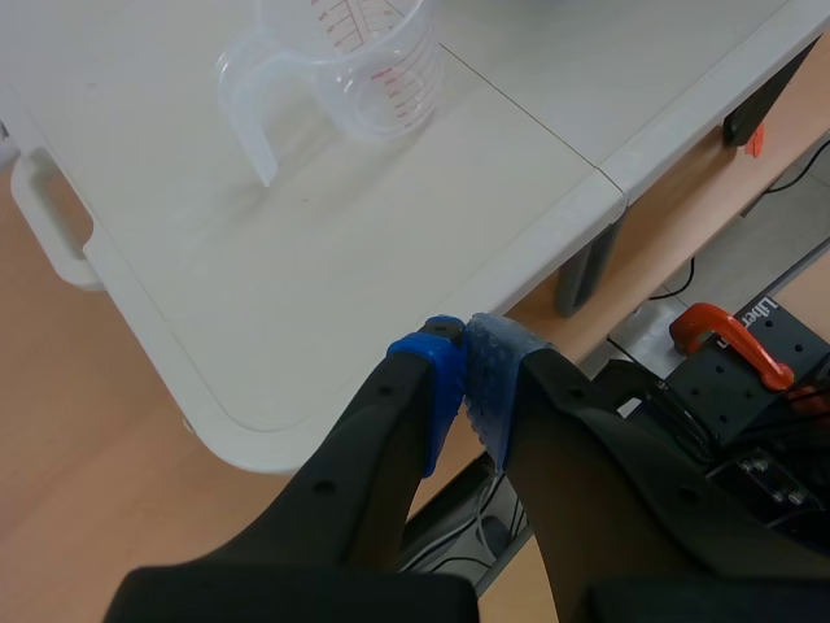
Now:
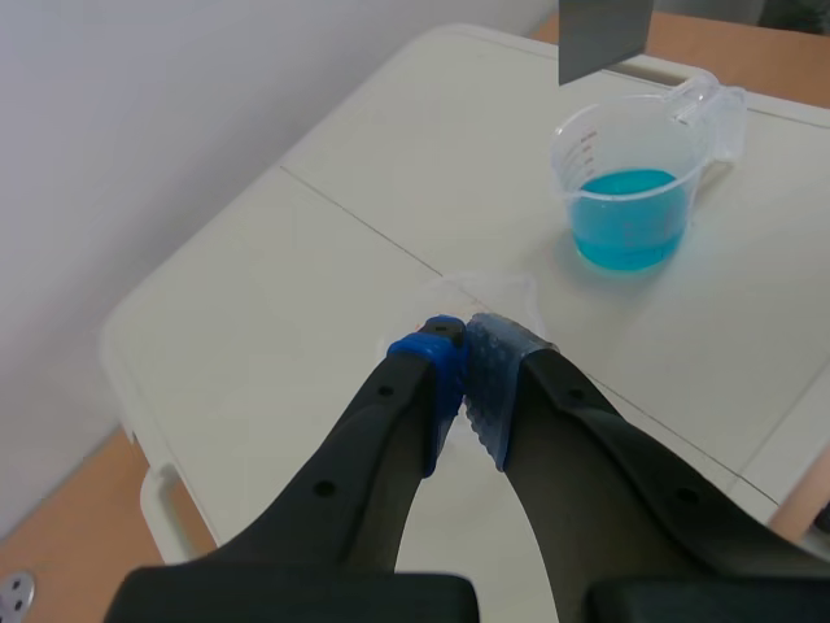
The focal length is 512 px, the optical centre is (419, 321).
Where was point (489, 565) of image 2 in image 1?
[360, 238]
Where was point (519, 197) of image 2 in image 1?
out of view
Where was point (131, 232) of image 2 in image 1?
out of view
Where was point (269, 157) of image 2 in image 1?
out of view
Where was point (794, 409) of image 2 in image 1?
[661, 116]
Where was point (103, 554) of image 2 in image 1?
out of view
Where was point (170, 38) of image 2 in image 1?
out of view
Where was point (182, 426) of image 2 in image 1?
[55, 115]
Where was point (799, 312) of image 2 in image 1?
[693, 31]
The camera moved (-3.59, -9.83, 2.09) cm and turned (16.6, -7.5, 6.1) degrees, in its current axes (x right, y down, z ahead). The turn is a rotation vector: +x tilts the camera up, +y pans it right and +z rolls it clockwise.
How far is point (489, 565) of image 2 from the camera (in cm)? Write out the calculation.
Same point in image 1: (360, 238)
Lens distortion: small
With the camera's turn undone = (360, 238) rotated by (-16.6, 7.5, -6.1) degrees = (427, 391)
Parallax in y = 391 - 565 = -174 px
Pixels from centre = 391 - 321 = 70 px
Depth = (focal length * move down - pixels from centre * move ahead) / parallax = (512 * (-9.83) - 70 * 2.09) / (-174) = (-5032.96 - 146.3) / (-174) = -5179.26 / (-174) = 29.8 cm
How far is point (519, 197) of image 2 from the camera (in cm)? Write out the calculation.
Same point in image 1: out of view, so can't triangulate
Estimated depth ≈ 43.6 cm
